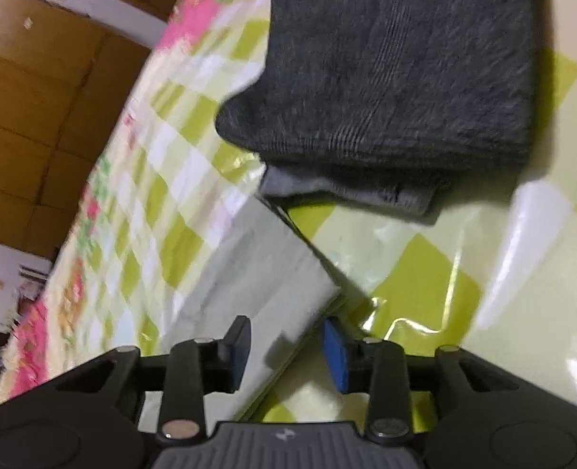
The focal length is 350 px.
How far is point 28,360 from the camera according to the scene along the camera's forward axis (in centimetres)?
103.9

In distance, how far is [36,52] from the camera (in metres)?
1.54

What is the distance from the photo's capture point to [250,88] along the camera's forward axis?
0.21m

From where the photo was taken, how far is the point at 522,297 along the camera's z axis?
102 mm

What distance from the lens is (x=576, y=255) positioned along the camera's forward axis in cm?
8.7

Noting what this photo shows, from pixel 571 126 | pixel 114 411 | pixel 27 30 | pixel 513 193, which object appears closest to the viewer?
pixel 114 411

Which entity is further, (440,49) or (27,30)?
(27,30)

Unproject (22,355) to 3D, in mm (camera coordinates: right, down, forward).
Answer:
(-1055, 473, 1054)

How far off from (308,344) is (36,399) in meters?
0.13

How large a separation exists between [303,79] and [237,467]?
0.626 ft

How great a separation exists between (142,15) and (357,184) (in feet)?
9.29

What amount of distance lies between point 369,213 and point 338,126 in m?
0.05

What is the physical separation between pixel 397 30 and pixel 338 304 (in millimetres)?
139

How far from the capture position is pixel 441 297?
13.7cm

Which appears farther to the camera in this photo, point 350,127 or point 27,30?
point 27,30

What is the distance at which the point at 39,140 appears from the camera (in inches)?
72.03

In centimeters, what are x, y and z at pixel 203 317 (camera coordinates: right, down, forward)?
(-5.3, 5.2, 21.5)

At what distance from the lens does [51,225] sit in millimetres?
2138

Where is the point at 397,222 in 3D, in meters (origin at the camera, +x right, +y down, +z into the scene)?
(0.052, -0.006, 0.165)

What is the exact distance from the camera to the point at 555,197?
96 mm

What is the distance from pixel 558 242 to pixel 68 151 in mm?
2492

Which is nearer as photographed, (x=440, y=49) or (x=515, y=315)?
(x=515, y=315)

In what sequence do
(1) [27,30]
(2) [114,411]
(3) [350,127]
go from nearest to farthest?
(2) [114,411] < (3) [350,127] < (1) [27,30]
